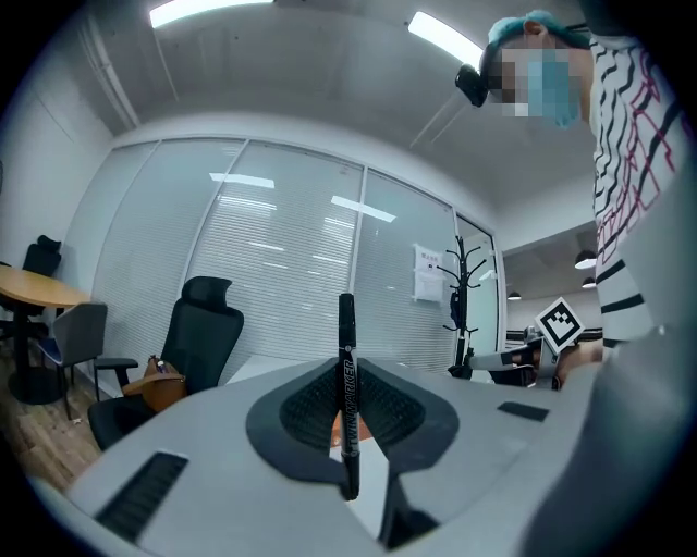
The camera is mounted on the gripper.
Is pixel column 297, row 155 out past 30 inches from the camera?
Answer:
Yes
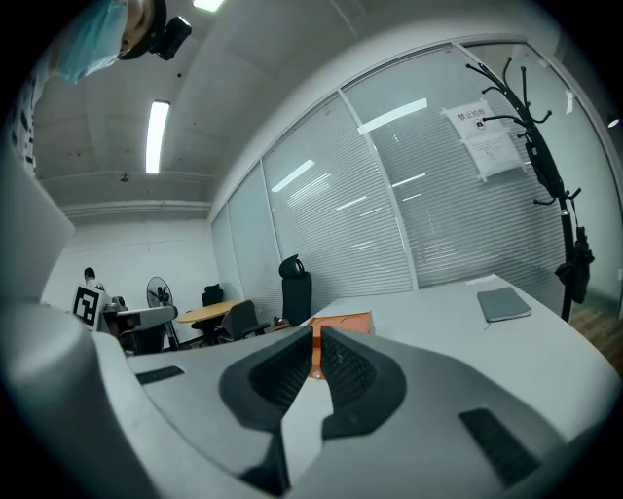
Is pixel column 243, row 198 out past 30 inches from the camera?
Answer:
Yes
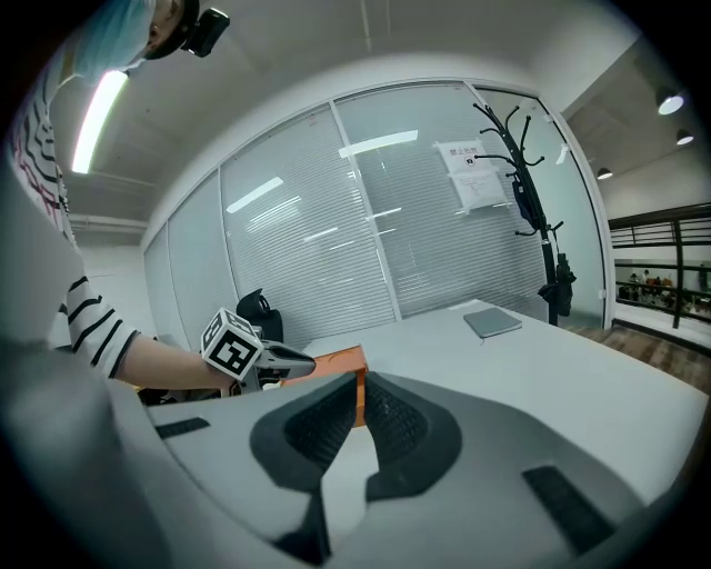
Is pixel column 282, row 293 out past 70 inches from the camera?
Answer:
No
